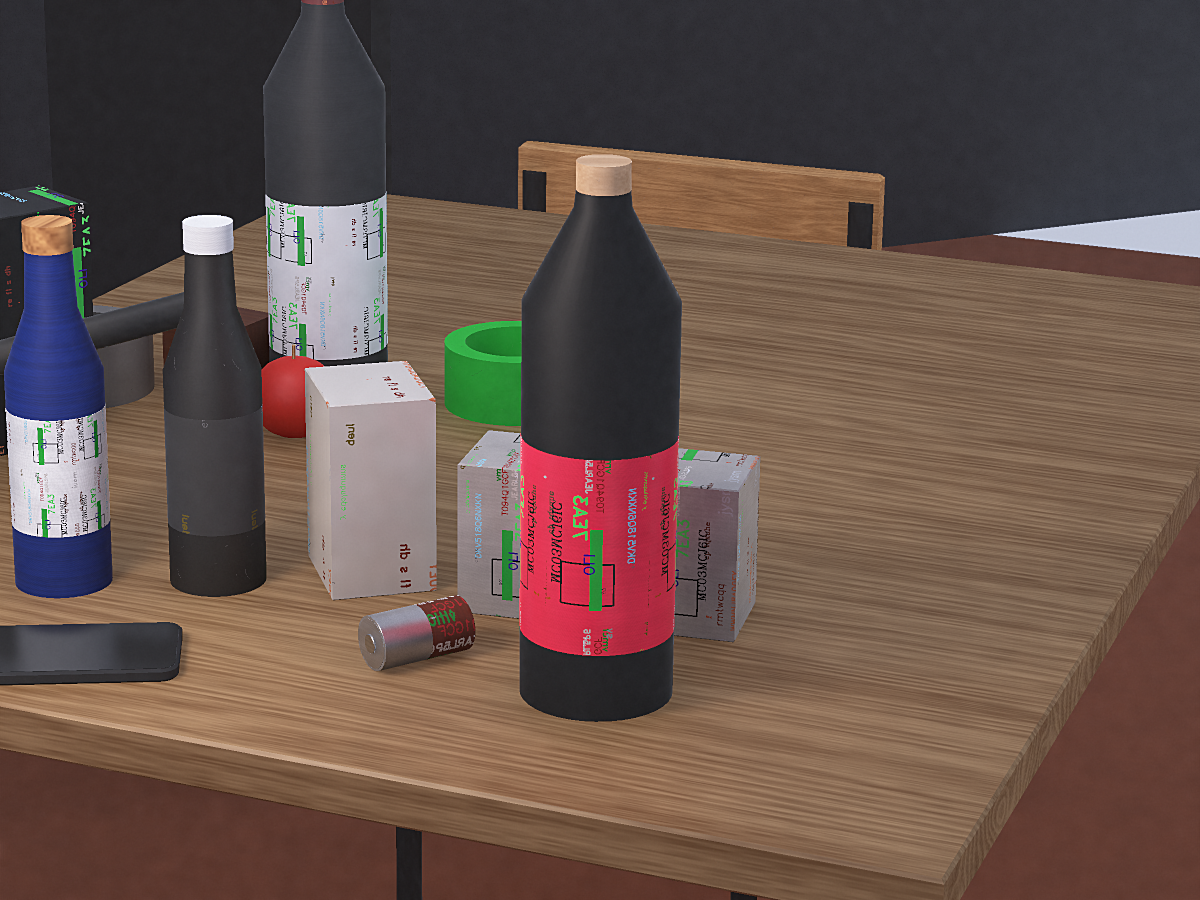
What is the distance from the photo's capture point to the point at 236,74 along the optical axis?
11.435 feet

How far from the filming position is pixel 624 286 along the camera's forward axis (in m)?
1.576

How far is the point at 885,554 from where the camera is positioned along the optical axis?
1900mm

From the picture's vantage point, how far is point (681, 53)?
5.834 meters

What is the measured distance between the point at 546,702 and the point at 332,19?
64.8cm

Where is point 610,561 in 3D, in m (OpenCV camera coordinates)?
(0.006, 0.061, 1.616)

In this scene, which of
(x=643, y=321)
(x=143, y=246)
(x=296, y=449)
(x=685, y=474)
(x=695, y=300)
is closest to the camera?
(x=643, y=321)

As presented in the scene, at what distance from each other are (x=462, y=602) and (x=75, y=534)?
253 millimetres

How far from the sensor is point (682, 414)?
7.105 feet

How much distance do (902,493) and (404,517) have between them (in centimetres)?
38.5

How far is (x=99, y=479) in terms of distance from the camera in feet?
5.911

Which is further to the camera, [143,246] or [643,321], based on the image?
[143,246]

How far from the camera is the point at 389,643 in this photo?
5.557ft

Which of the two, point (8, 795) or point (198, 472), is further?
point (8, 795)

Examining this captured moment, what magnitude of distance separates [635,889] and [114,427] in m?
1.478

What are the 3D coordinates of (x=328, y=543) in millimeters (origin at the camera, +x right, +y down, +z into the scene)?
(-167, 58, 1809)

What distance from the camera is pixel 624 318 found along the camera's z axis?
5.161 ft
